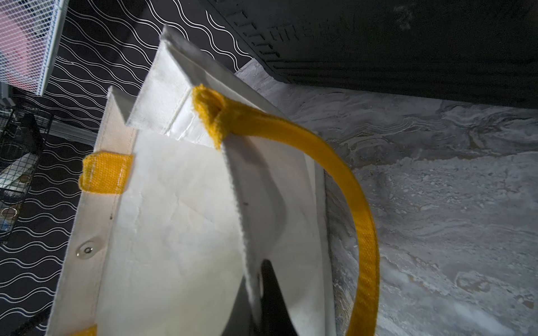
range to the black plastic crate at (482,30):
5 inches
